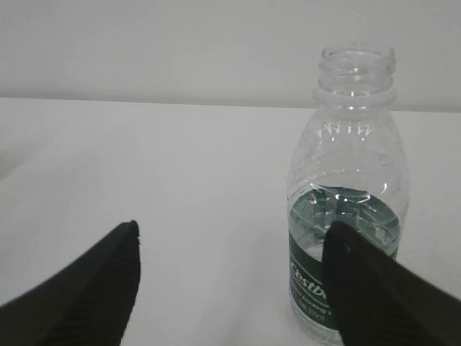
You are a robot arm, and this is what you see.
How far is the bottle at pixel (357, 166) laterally from where the fingertips are? Measure in mm. Answer in JSON. Use signs: + is right.
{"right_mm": 134}

Forward distance along the tool axis, fingertips to the bottle at pixel (357, 166)? Measure in mm. Answer in JSON.
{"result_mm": 219}

